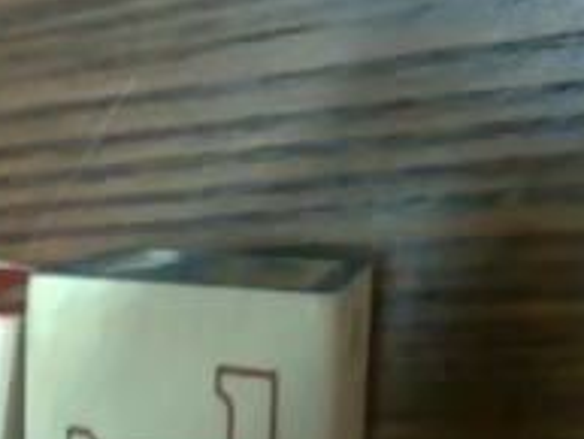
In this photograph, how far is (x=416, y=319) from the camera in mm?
114

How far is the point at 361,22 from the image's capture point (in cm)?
11.3

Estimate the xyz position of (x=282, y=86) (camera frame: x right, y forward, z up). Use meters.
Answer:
(-0.002, 0.115, 0.015)

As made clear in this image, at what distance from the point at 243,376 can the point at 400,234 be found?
3.3 centimetres

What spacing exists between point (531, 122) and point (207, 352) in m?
0.045

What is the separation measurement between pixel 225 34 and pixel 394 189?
2.6 centimetres

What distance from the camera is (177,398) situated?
88 millimetres

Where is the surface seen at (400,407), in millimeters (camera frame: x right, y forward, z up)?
(12, 114, -21)

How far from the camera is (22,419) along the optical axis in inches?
3.73

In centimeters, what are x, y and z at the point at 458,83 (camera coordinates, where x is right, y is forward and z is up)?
(1.7, 11.1, 1.4)

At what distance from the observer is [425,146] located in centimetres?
11.2

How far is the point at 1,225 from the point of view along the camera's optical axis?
0.400ft

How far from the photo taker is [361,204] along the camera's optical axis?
114 millimetres

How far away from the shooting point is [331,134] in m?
0.114

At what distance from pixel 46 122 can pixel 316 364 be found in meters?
0.052

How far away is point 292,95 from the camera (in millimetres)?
115
